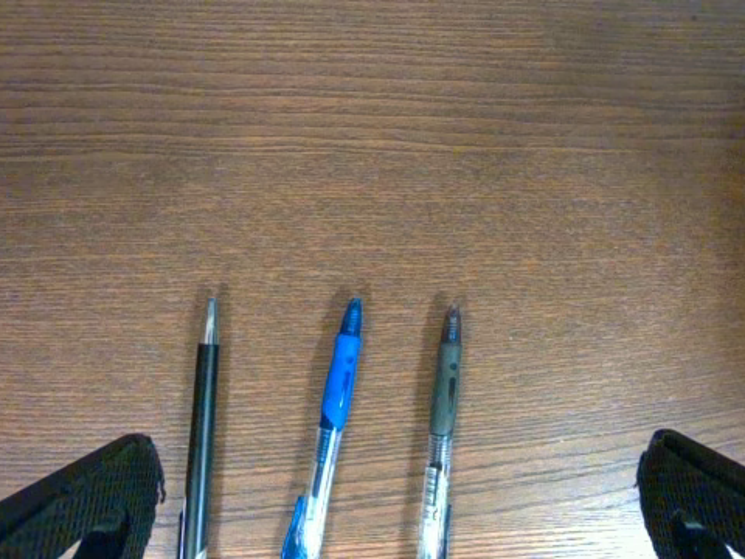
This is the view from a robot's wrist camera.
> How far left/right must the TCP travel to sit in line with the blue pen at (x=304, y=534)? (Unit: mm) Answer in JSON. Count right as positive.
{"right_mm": -42}
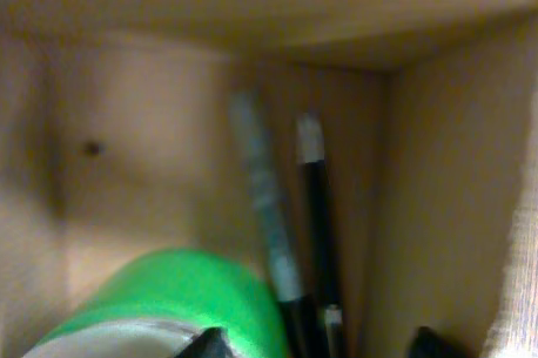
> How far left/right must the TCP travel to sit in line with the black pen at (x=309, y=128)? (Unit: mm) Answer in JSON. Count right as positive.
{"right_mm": -6}
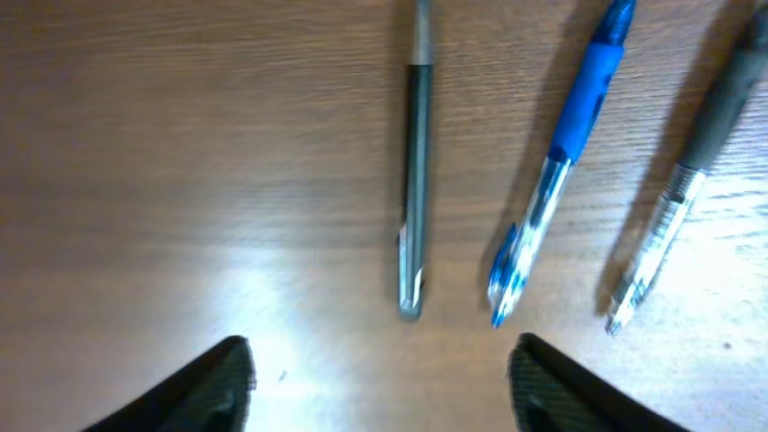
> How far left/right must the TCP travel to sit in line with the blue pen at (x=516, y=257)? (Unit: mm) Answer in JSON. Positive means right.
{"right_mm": 59}
